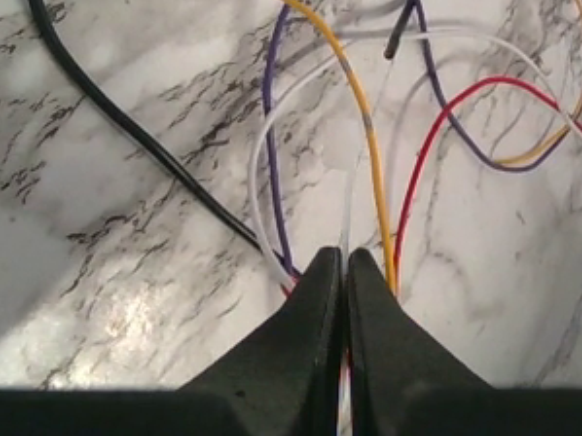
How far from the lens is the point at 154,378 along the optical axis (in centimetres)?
17.4

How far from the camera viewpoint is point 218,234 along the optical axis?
18.2 cm

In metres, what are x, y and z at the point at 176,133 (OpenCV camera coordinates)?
(-0.025, -0.019, 0.171)

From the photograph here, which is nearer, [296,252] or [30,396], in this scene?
[30,396]

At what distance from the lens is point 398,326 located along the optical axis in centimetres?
10.2

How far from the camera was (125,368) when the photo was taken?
16.8 cm

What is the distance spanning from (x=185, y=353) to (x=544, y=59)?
0.184 metres

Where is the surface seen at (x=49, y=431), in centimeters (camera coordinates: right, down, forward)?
(-1.0, 0.9, 3.4)

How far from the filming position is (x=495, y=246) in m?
0.269

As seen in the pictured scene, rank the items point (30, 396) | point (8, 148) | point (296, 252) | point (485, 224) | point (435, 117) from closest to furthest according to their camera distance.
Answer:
point (30, 396) → point (8, 148) → point (296, 252) → point (435, 117) → point (485, 224)

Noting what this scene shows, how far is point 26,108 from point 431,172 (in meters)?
0.132

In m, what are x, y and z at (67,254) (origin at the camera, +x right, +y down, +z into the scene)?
(-0.044, 0.007, 0.156)

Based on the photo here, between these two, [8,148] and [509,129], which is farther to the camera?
[509,129]

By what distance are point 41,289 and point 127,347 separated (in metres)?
0.024

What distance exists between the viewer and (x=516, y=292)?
283mm

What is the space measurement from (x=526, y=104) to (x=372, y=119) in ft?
0.291

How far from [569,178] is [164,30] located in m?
0.201

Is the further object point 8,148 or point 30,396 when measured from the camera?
point 8,148

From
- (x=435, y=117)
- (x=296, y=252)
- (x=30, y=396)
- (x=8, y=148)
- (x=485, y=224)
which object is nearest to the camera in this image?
(x=30, y=396)

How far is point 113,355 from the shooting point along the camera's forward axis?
6.53 inches

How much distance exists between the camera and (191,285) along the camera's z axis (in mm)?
178

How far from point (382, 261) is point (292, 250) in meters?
0.037

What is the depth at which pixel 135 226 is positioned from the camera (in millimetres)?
166
